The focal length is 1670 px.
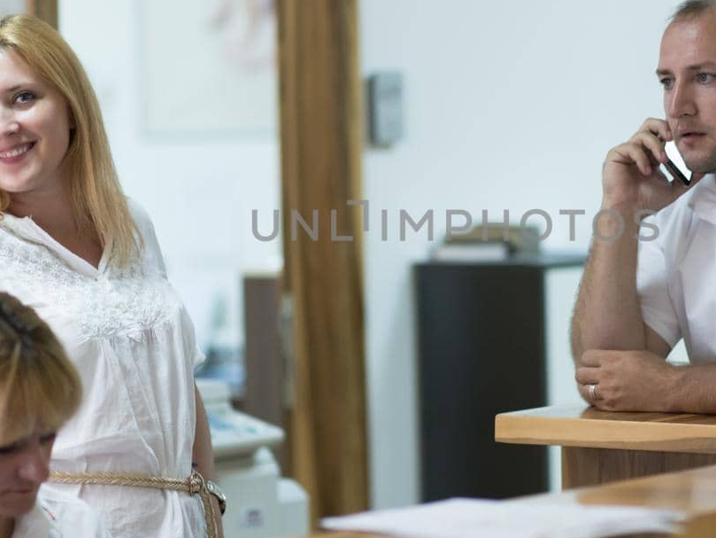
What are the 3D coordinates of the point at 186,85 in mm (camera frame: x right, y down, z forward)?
(-770, -824, 7527)

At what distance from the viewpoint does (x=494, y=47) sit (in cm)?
502

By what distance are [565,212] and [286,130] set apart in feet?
3.27

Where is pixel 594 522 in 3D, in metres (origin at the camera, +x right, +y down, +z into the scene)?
(0.20, 0.21, 1.39)

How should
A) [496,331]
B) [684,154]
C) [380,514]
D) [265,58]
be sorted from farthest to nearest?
[265,58] → [496,331] → [684,154] → [380,514]

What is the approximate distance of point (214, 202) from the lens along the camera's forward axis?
753 centimetres

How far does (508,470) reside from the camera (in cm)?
467

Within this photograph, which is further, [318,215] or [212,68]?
[212,68]

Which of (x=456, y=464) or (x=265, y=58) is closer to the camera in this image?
(x=456, y=464)

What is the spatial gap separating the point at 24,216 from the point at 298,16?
243 centimetres

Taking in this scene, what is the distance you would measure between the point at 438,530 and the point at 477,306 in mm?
3343

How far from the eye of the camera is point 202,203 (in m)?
7.54

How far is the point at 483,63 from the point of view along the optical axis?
4998 mm

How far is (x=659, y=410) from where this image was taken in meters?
2.57

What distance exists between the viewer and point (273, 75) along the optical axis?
295 inches

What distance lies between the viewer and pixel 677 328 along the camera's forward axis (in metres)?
2.90

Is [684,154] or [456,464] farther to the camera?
[456,464]

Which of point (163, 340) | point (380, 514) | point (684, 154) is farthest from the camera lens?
point (684, 154)

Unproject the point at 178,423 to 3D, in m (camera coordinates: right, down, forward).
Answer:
(-0.25, 0.21, 2.33)

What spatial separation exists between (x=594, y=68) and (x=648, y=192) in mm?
2422

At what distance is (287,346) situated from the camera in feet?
15.6

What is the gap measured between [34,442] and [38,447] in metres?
0.01

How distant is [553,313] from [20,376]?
304cm
